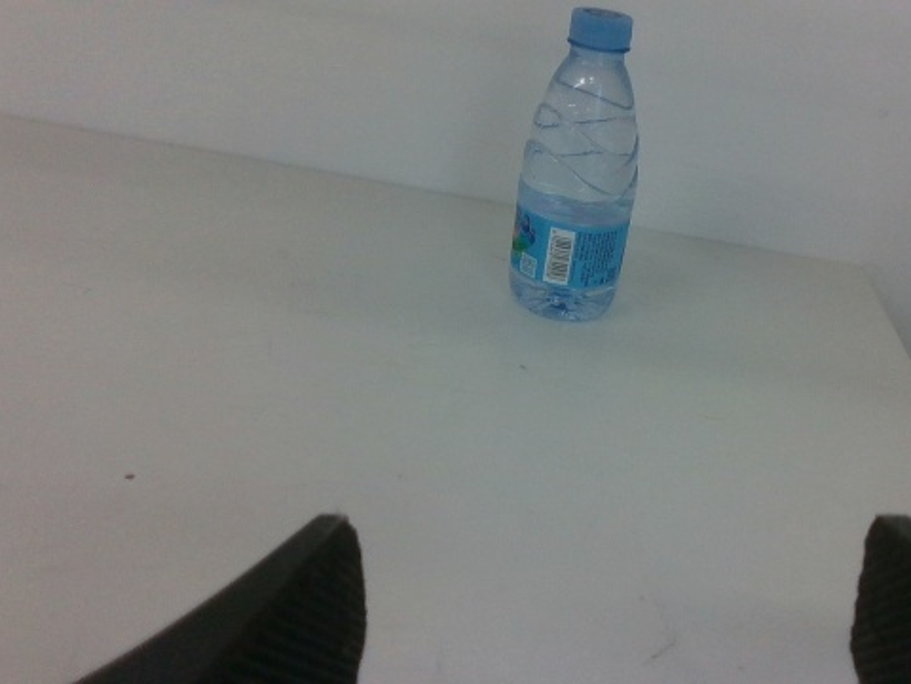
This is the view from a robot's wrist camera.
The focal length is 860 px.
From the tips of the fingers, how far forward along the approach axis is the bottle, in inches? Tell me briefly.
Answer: 13.9 inches or so.
